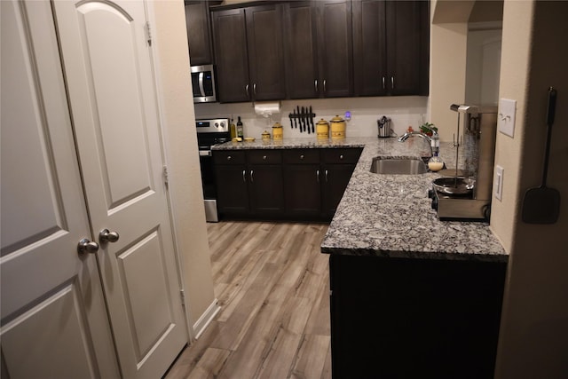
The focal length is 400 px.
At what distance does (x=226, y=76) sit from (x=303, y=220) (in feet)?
6.07

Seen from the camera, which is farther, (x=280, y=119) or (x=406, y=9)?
(x=280, y=119)

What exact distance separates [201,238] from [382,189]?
3.85ft

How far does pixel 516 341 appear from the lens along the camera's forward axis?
1.36 metres

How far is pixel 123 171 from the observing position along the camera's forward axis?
1.82 meters

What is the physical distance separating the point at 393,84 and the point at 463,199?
2.80 metres

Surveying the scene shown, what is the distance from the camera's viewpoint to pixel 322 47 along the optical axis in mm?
4246

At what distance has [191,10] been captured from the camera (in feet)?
14.5

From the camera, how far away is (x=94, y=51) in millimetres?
1640

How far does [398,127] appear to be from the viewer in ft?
15.0

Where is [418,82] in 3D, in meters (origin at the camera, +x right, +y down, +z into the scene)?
(1.38, -1.11, 4.15)

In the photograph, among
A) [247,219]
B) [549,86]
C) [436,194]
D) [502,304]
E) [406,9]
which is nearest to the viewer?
[549,86]

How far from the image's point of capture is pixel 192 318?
243cm

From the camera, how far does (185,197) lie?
7.75 feet

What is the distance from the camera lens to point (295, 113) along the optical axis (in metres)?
4.81

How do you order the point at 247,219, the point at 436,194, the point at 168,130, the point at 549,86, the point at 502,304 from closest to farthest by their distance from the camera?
1. the point at 549,86
2. the point at 502,304
3. the point at 436,194
4. the point at 168,130
5. the point at 247,219

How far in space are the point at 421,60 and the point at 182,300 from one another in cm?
328

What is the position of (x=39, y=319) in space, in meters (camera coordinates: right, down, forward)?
(-0.84, 0.45, 1.39)

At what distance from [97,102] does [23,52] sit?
35 cm

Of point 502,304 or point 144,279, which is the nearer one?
point 502,304

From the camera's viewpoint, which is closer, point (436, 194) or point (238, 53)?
point (436, 194)

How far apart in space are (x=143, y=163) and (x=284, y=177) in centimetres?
255

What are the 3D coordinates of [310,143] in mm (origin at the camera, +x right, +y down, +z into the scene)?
(283, -499, 4359)
